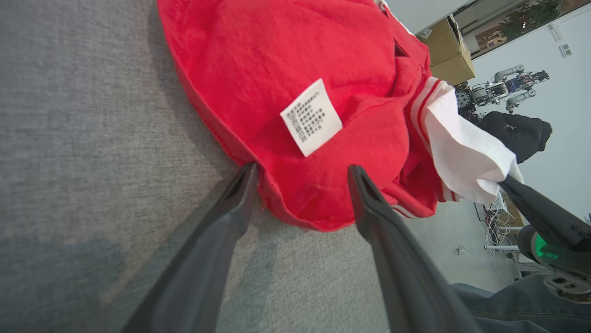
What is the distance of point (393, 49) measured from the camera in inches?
6.23

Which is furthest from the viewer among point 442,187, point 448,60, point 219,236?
point 448,60

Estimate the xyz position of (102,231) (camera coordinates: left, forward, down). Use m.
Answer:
(0.069, 0.079, 0.026)

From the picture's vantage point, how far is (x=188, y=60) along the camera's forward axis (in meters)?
0.105

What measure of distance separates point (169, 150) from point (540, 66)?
4.276 metres

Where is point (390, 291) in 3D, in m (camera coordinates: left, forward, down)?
(-0.027, 0.062, 0.037)

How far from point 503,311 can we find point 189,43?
89.0 centimetres

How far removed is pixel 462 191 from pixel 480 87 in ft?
11.000

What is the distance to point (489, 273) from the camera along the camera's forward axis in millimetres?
1782

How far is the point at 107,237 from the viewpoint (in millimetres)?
79

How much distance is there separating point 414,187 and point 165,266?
0.688ft

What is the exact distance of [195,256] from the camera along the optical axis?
6.3cm

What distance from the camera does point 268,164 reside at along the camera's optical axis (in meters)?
0.116

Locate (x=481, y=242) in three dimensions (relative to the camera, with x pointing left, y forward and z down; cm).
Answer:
(-158.1, 183.9, 69.9)

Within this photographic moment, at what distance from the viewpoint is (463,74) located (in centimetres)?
113.5

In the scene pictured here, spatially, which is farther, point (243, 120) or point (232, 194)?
point (243, 120)

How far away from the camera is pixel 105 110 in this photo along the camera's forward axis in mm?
87

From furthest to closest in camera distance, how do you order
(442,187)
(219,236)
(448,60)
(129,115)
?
(448,60), (442,187), (129,115), (219,236)

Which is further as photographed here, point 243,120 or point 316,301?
point 316,301

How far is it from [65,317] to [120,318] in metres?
0.016

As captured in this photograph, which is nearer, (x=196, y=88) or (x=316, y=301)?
(x=196, y=88)

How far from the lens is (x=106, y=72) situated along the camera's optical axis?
0.298 feet

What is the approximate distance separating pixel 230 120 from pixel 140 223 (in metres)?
0.057
